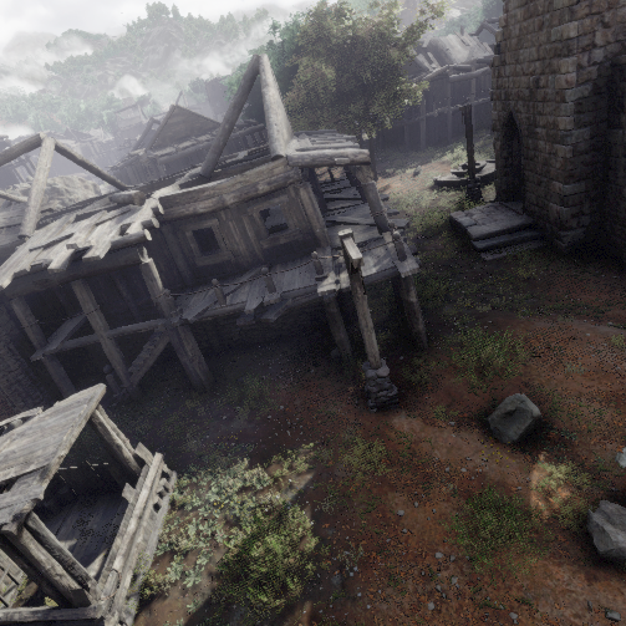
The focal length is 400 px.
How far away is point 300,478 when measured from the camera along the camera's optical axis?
919 cm

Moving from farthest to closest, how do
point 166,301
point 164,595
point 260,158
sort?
1. point 260,158
2. point 166,301
3. point 164,595

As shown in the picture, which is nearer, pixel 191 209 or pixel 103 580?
pixel 103 580

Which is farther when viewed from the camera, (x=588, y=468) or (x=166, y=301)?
(x=166, y=301)

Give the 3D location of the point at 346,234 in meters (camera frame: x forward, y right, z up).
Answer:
(8.44, 0.68, 1.65)

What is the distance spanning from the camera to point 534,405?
8997 mm

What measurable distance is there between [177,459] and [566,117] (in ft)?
50.6

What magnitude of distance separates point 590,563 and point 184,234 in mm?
12743

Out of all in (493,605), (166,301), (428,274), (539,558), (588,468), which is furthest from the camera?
(428,274)

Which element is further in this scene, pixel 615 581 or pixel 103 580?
pixel 103 580

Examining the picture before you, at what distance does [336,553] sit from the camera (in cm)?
758

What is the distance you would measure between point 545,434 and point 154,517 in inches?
351

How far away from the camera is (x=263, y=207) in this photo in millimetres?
12517

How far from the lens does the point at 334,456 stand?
9.63 m

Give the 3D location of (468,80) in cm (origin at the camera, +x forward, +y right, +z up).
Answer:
(3608, 1351, 2041)

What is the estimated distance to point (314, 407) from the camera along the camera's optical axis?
11.1m

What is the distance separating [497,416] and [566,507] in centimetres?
213

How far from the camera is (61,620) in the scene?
637cm

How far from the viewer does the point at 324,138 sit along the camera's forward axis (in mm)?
16007

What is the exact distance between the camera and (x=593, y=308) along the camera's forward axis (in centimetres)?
1256

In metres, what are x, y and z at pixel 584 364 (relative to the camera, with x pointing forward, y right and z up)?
(10.25, 6.63, -1.26)

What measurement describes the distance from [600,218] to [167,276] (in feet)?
49.5

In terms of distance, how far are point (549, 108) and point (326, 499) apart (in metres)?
14.2
